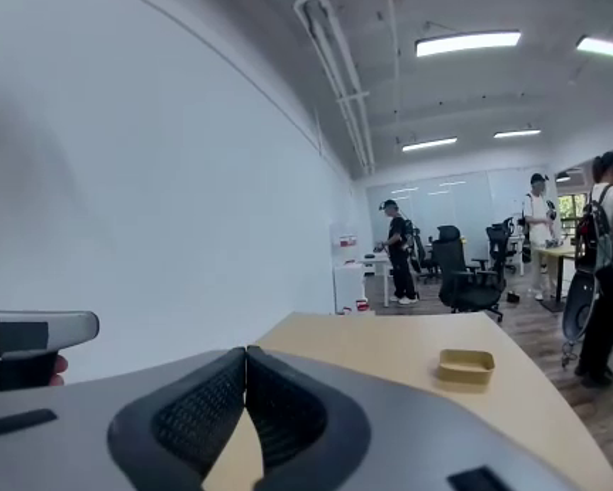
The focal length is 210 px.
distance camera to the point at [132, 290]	38.2cm
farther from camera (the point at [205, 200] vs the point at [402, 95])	The point at [402, 95]
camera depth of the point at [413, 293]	332.4cm
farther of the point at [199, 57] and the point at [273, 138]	The point at [273, 138]
